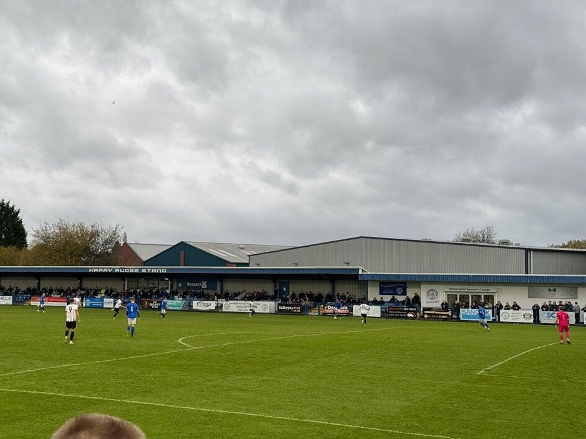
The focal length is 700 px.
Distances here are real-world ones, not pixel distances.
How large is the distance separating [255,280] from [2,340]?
1692 inches

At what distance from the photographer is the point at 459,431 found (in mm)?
13286

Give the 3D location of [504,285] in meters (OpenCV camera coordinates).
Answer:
(17.44, 5.60, 61.07)

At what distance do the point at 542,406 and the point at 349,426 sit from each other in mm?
5565

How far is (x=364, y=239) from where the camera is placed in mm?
69322

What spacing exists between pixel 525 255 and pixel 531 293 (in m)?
6.07

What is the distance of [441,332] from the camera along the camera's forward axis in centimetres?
4069

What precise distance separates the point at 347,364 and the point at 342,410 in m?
8.45

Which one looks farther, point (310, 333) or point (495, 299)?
point (495, 299)

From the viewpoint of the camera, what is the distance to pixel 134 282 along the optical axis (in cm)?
7684

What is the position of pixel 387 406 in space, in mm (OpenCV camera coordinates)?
(2014, 4088, 15548)

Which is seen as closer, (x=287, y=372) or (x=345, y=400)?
(x=345, y=400)

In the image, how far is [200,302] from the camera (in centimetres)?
6436

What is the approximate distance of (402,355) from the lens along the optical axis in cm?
2668

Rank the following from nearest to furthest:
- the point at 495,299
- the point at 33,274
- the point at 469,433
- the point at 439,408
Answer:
the point at 469,433
the point at 439,408
the point at 495,299
the point at 33,274

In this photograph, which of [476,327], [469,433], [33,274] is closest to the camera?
[469,433]

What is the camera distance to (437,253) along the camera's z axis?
67219 millimetres

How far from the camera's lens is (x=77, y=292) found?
72247 mm

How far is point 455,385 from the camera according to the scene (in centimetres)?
1925

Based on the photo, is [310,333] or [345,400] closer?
[345,400]

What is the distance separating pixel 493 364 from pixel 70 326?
1654cm

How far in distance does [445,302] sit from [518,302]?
5.82 meters

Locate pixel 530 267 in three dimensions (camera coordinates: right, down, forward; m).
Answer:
(21.09, 4.40, 66.00)
